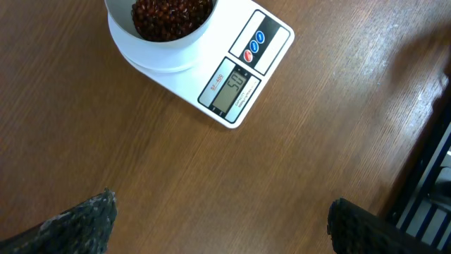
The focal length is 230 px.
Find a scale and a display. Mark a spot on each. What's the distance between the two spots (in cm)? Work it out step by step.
Scale: pixel (215, 71), depth ≈ 28.9 cm
Display: pixel (235, 82), depth ≈ 29.1 cm
Gap across the image ≈ 2.9 cm
Depth gap = 29.1 − 28.9 = 0.2 cm
Straight-line distance = √(gap across the image² + depth gap²) = √(2.9² + 0.2²) = 2.9 cm
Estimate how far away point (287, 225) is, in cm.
29.8
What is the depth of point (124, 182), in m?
0.306
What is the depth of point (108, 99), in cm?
31.3
